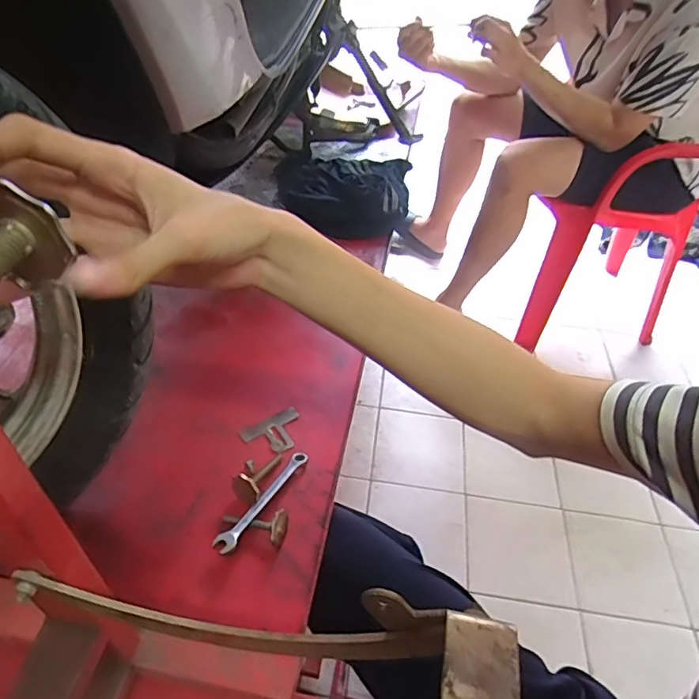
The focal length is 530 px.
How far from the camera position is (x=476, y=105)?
1.339 metres

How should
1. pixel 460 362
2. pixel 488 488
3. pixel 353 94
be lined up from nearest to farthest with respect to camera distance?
pixel 460 362, pixel 488 488, pixel 353 94

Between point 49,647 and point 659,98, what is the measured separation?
1.256 metres

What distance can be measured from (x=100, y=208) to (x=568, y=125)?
1.125 m

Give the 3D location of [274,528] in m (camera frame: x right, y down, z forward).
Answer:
(-0.071, 0.170, 0.501)

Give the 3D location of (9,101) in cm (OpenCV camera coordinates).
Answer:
(-23.4, -17.1, 36.4)

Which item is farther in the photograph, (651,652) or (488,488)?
(488,488)

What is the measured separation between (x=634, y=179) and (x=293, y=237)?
43.47 inches

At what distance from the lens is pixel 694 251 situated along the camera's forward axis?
1.932 m

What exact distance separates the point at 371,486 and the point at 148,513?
26.15 inches

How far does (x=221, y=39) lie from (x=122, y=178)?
22.9cm

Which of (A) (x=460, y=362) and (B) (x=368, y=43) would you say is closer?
(A) (x=460, y=362)

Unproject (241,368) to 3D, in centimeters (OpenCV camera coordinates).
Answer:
(-14.1, 2.4, 69.2)

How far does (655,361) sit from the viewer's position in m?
1.579

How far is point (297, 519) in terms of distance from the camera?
529 millimetres

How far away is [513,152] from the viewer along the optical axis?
1.089 meters

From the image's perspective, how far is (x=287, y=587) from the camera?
1.580 feet

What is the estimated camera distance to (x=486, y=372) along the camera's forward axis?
373mm

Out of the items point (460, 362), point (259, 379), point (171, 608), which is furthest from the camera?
point (259, 379)

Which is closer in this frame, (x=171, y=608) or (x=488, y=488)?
(x=171, y=608)

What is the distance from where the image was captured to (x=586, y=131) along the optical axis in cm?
113.1

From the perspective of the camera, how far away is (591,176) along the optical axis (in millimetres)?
1162

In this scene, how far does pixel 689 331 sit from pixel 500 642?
1721 mm
